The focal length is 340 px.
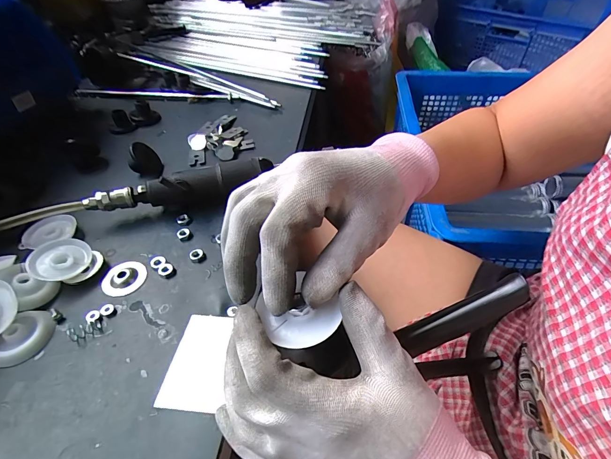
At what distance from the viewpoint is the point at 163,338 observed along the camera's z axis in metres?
0.284

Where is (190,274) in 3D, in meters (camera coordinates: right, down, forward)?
(-0.111, 0.044, 0.330)

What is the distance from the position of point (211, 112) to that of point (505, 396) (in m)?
0.549

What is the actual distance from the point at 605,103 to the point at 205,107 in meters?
0.540

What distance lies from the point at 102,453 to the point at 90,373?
0.207 ft

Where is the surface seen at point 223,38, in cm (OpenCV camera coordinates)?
(-21.7, -50.7, 91.9)

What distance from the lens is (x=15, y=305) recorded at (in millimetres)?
291

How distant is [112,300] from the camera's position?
31.2 cm

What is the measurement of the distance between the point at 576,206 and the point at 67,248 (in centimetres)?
43.0

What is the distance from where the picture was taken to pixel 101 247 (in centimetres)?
36.1

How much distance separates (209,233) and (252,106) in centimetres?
30.8

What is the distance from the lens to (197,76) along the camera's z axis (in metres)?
0.671

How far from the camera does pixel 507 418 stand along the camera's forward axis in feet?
0.841

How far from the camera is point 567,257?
0.677 feet

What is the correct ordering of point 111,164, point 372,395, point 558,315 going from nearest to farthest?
point 372,395, point 558,315, point 111,164

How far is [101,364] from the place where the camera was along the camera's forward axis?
0.271 meters

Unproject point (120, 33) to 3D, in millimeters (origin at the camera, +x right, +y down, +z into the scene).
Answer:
(-448, -474, 846)

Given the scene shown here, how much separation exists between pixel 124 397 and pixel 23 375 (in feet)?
0.288

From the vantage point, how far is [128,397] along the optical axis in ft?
0.821

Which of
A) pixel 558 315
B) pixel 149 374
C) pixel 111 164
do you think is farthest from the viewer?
pixel 111 164

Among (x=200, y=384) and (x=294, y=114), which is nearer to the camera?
(x=200, y=384)

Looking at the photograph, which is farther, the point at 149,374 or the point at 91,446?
the point at 149,374

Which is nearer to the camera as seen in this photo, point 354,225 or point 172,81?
point 354,225
